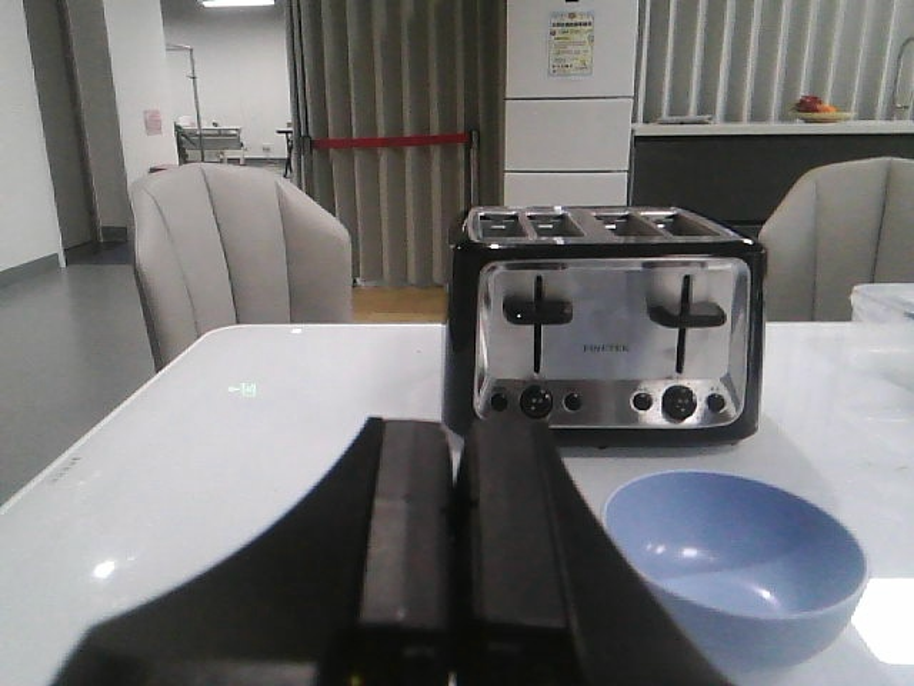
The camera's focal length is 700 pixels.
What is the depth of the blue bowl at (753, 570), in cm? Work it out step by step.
Real size ≈ 13.0 cm
Opposite edges: (673, 471), (823, 648)
Size in the image = sqrt((823 - 673)^2 + (648 - 471)^2) = 232 px
Depth = focal length * real size / size in the image = 700 * 13.0 / 232 = 39.2 cm
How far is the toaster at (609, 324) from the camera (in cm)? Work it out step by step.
Real size ≈ 25.3 cm
Opposite edges: (448, 321), (763, 328)
Size in the image = sqrt((763 - 448)^2 + (328 - 321)^2) = 315 px
Depth = focal length * real size / size in the image = 700 * 25.3 / 315 = 56.2 cm
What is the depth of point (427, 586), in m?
0.08
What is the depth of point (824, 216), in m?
1.71
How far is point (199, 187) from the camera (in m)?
1.50
